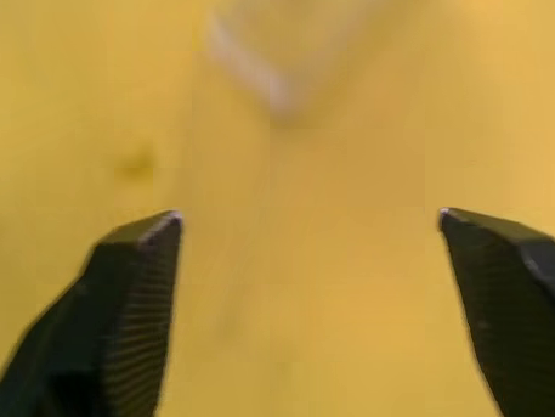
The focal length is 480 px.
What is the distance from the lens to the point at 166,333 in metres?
0.09

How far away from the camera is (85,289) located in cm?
6.8

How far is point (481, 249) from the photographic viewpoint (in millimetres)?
87

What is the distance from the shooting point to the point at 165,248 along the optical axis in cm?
9.0

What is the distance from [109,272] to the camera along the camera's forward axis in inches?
2.78

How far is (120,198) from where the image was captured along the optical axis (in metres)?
0.16

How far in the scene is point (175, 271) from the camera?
0.326 ft

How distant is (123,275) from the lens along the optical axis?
7.0cm

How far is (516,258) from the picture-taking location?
0.07m
